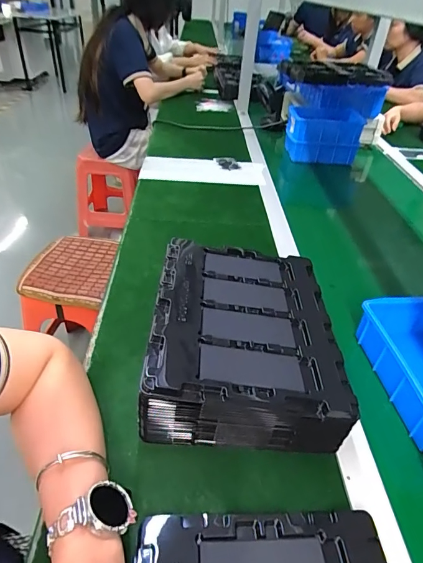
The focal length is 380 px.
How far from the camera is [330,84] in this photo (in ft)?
3.815

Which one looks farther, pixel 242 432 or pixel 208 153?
pixel 208 153

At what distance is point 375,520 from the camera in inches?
14.35

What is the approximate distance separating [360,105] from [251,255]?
0.851m

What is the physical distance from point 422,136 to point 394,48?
2.320 feet

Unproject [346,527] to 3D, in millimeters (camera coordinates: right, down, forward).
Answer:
(127, 230, 359)

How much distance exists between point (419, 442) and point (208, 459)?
0.238 meters

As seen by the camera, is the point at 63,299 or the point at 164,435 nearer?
the point at 164,435

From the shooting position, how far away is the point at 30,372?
1.244ft

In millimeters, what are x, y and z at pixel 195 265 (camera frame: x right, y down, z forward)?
(-23, -22, 528)

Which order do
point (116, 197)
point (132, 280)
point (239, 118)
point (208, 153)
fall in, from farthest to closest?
point (116, 197)
point (239, 118)
point (208, 153)
point (132, 280)

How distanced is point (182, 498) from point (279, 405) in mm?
131

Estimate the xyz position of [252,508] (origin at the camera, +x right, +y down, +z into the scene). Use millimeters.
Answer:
(40, 224, 378)

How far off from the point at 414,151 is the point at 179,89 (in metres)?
0.946

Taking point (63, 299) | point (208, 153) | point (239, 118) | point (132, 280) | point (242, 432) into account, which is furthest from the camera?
point (239, 118)

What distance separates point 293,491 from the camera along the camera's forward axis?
391 millimetres

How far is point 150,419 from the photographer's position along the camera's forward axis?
0.392m

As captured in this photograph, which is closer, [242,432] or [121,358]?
[242,432]

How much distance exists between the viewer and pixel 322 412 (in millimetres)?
382

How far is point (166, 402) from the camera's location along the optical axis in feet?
1.214

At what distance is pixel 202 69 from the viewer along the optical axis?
1688mm

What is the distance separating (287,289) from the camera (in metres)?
0.528

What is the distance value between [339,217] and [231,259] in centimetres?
87.7
